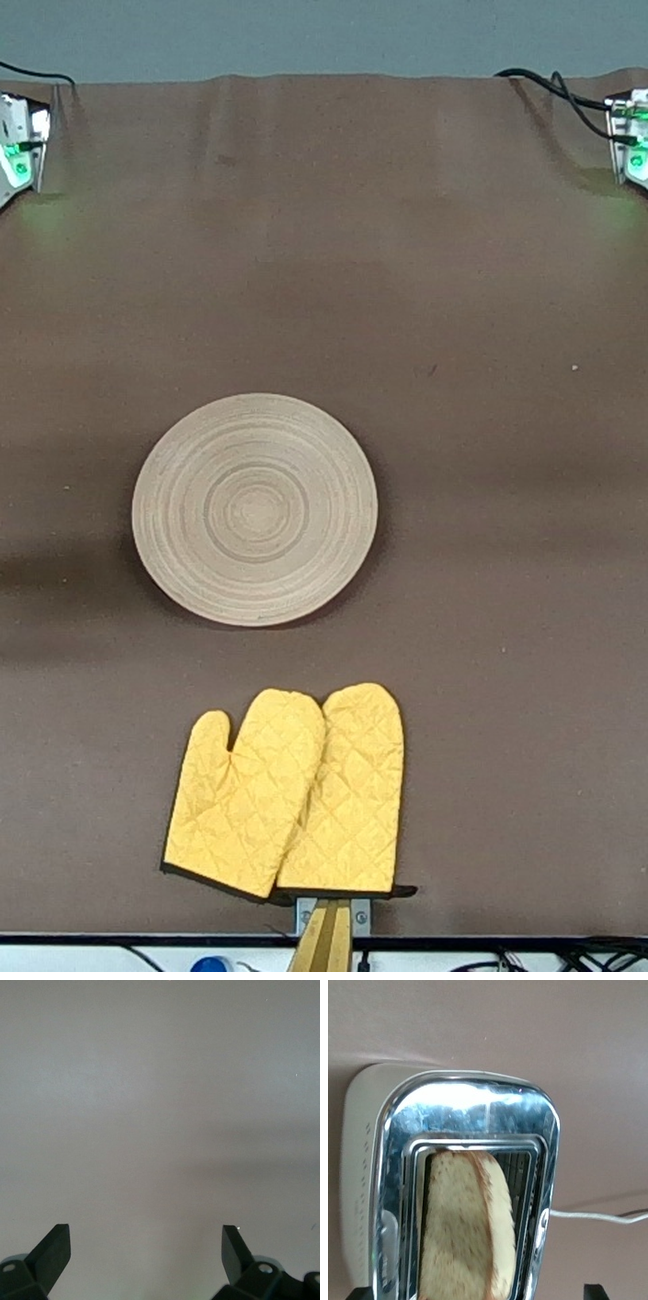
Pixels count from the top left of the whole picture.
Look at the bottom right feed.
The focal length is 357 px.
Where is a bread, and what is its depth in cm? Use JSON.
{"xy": [463, 1234], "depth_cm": 24.6}
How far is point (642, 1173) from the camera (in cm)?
65.8
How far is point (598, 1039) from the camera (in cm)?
52.3
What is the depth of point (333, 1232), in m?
0.40
